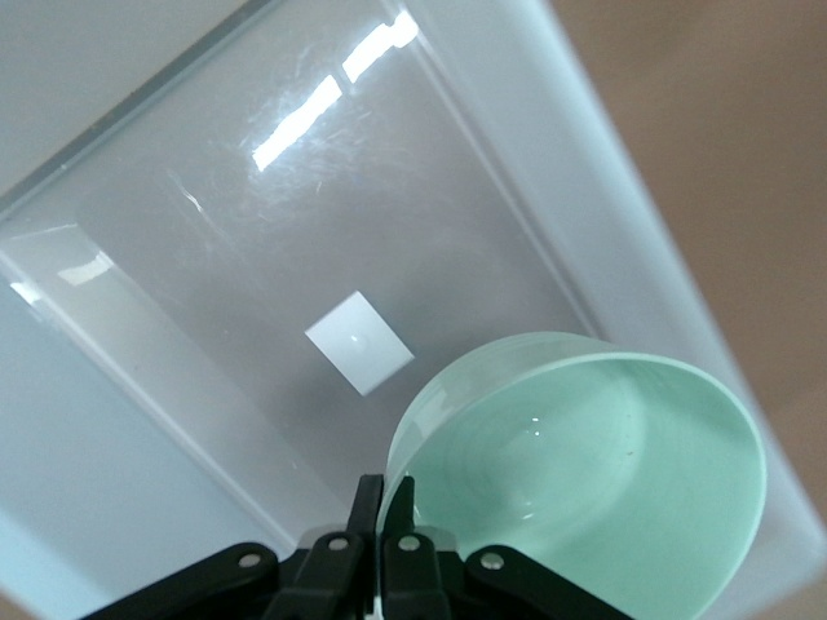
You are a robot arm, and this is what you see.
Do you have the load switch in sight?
Nope.
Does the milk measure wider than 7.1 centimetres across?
No milk in view, so I can't say.
